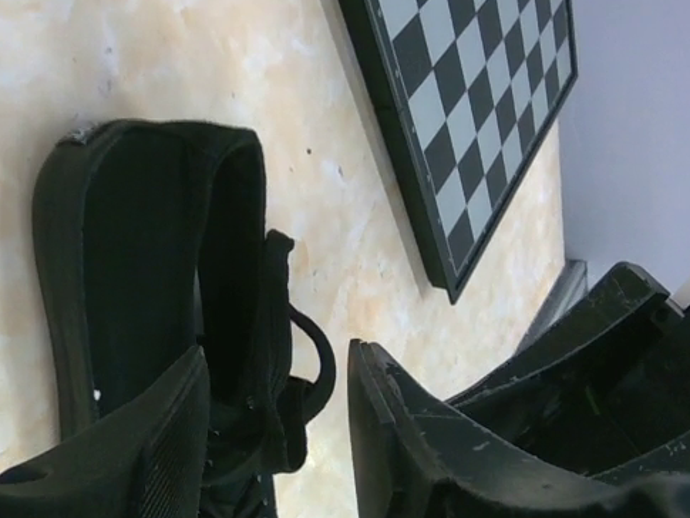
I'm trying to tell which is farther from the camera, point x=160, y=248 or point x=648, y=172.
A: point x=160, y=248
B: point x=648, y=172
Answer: B
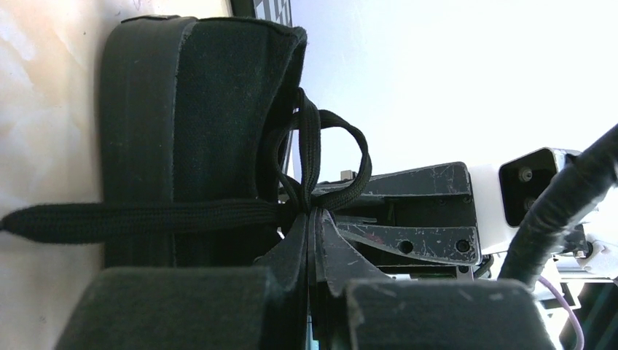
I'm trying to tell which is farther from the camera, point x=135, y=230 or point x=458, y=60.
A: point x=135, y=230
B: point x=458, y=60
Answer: B
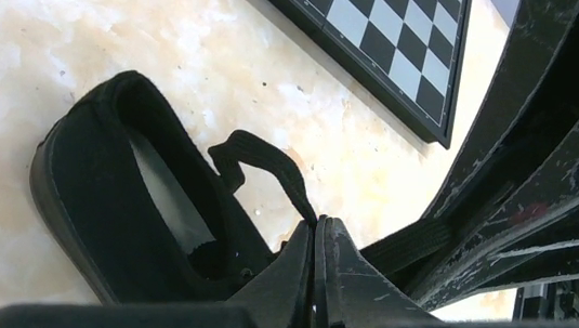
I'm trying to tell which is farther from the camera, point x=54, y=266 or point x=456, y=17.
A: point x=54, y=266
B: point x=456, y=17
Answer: B
